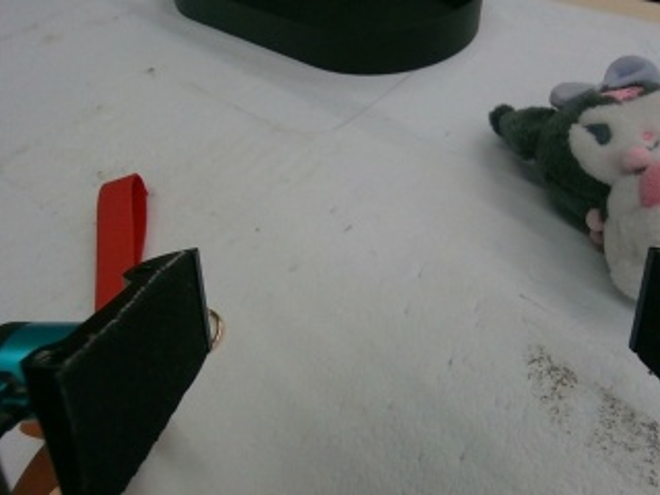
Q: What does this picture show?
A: A robot gripper's black-padded jaws are over a scuffed white surface with a dark green and white plush toy on the right, a red strap on the left and a dark rounded object at the top.
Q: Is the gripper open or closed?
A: It is open.
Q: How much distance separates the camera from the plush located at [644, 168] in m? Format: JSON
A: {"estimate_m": 0.153}
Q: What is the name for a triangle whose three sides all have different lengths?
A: It is called a scalene triangle.
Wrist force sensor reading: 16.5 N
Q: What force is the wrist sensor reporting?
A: 16.5 N
